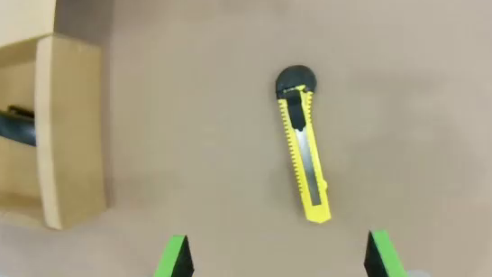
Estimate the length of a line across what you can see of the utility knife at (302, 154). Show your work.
Physical size ~ 14.5 cm
Endpoints: (293, 66), (310, 221)
Size in the image = sqrt((310 - 293)**2 + (221 - 66)**2) = 156 px
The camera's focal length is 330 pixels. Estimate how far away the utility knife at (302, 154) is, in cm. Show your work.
Distance from the camera = focal length * physical size / size in the image = 330 * 14.5 / 156 = 30.7 cm
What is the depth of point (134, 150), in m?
0.323
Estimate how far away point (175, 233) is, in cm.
32.6
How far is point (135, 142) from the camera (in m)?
0.322
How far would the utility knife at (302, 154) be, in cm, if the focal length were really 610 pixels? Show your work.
Distance from the camera = focal length * physical size / size in the image = 610 * 14.5 / 156 = 56.7 cm
